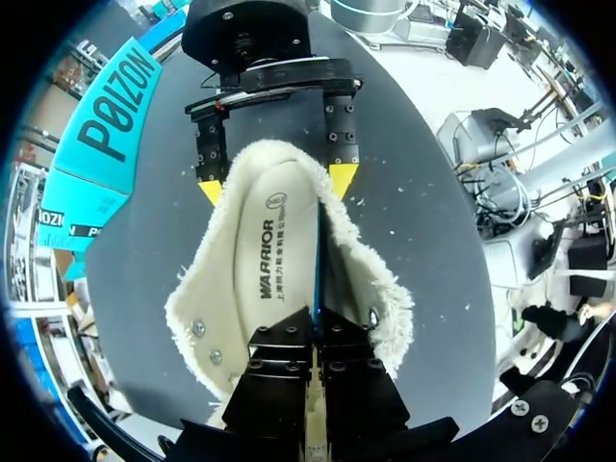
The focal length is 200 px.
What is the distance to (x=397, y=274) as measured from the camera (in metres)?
0.15

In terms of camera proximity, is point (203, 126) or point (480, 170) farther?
point (480, 170)

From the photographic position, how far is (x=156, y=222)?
7.39 inches

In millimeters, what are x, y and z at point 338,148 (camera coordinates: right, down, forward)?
(14, -59, 124)

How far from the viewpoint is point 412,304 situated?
14.8 cm

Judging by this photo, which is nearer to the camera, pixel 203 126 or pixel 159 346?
pixel 203 126

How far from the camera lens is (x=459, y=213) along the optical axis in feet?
0.49

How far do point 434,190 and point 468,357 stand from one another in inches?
6.69

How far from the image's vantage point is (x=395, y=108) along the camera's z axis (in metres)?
0.17

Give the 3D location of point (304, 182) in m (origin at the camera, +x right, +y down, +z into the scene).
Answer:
(-0.009, -0.039, 0.137)

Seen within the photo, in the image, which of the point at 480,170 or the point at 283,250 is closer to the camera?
the point at 283,250

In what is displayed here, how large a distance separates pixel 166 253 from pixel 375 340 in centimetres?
22.2

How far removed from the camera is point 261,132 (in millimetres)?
181

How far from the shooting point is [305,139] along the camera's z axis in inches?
6.84

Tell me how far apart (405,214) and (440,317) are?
0.10 m

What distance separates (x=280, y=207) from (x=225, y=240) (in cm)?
4.3

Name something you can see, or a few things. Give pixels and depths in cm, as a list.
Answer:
- smooth cream insole [284,251]: 12.3 cm

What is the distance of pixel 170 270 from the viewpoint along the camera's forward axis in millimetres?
179
